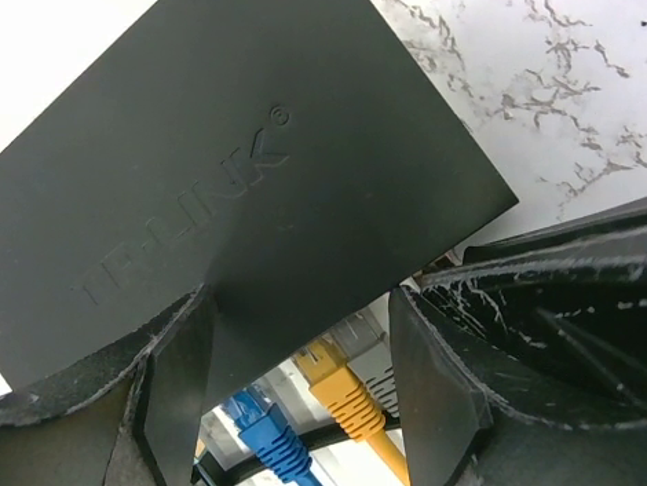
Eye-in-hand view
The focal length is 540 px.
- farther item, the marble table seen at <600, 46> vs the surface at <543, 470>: the marble table seen at <600, 46>
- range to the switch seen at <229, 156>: 14.4 centimeters
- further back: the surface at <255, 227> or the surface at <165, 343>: the surface at <255, 227>
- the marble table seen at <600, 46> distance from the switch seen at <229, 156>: 10.6 centimeters
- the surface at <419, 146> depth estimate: 13.5 centimeters
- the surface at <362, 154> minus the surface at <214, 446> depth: -5.1 centimeters
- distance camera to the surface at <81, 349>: 16.2 centimeters
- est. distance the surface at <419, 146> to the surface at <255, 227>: 4.8 centimeters
